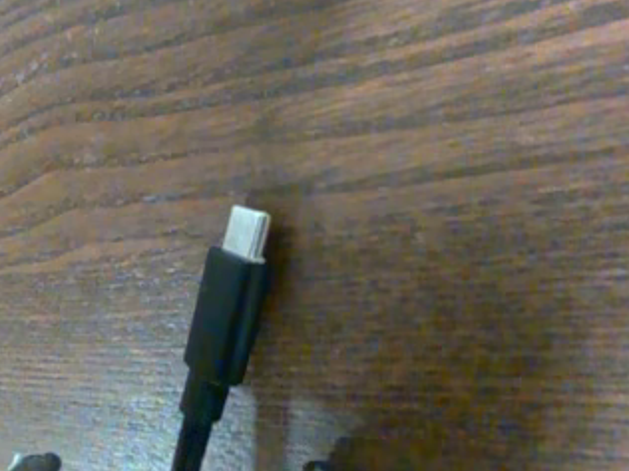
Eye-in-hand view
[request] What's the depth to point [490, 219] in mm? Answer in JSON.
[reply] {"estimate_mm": 85}
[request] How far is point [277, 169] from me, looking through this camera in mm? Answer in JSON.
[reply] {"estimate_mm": 97}
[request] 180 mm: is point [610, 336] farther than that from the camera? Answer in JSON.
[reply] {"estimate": false}
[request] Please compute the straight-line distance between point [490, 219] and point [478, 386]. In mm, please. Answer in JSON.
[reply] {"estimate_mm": 22}
